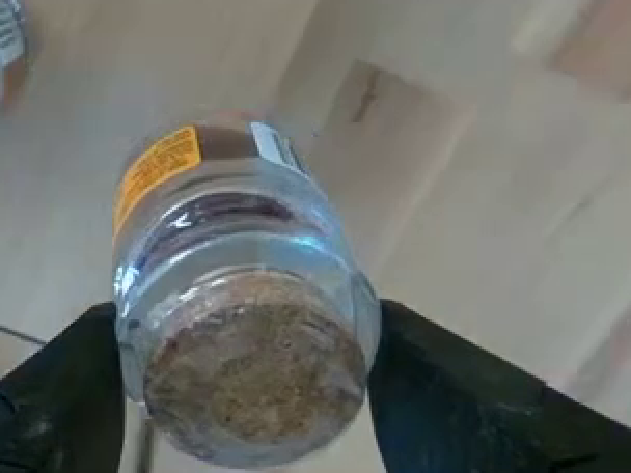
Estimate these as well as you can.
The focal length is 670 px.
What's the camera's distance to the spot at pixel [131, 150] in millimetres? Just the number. 172
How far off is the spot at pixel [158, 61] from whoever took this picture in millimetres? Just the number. 163
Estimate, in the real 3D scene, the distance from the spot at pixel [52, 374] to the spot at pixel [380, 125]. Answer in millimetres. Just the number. 169
